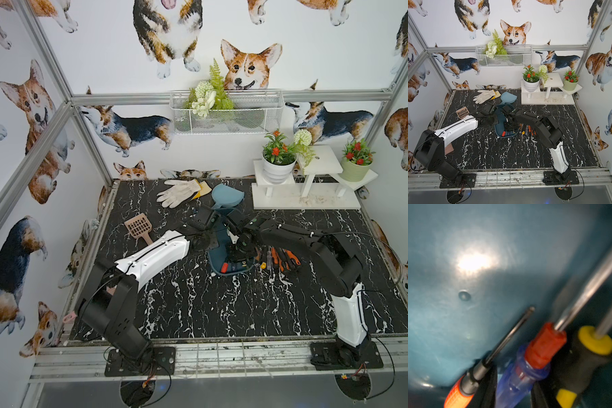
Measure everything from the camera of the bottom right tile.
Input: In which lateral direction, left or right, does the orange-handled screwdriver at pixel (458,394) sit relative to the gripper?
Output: left
